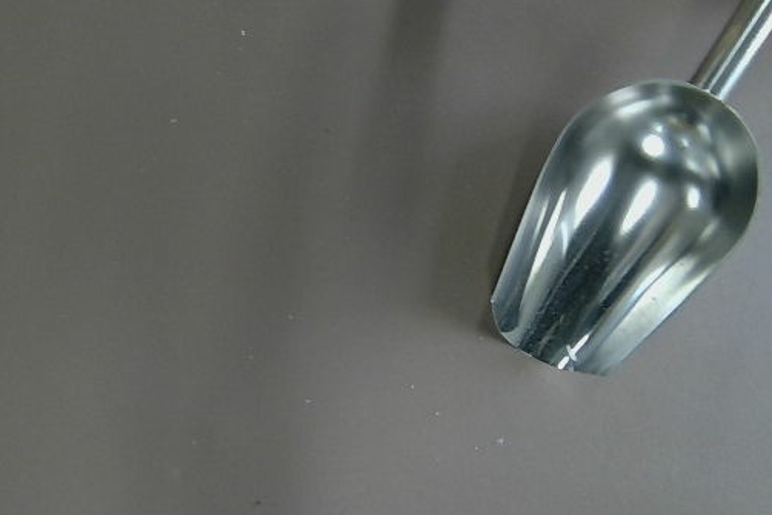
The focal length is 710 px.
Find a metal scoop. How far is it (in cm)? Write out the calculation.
Location: (645, 191)
Opposite edges: (623, 89), (756, 198)
Apparent size = √((756 - 623)² + (198 - 89)²) = 172 px
Physical size ≈ 8.0 cm
Distance from the camera = focal length · physical size / apparent size = 710 · 8.0 / 172 = 33.0 cm
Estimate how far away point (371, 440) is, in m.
0.364
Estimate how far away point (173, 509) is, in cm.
36.1
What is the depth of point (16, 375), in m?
0.359
